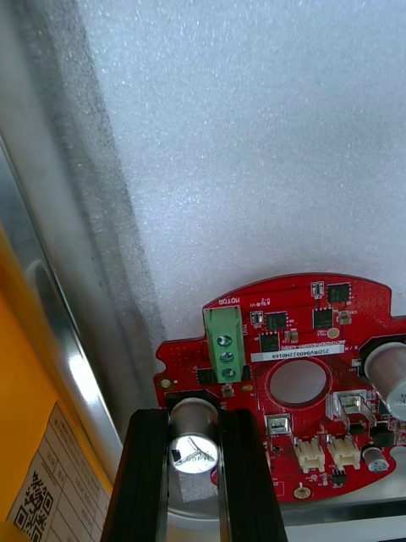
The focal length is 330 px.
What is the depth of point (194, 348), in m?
0.12
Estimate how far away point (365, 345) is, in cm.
10.8
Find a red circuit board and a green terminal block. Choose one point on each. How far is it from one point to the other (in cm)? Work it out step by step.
Red circuit board: at (367, 311), depth: about 10.6 cm
Green terminal block: at (224, 332), depth: about 10.9 cm
Offset in the image plane: about 4.6 cm
Depth offset = 10.9 - 10.6 = 0.3 cm
Straight-line distance = sqrt(offset in the image plane^2 + depth offset^2) = sqrt(4.6^2 + 0.3^2) = 4.6 cm
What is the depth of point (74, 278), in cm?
10.8
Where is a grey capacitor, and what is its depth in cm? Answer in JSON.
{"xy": [376, 461], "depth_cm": 12.0}
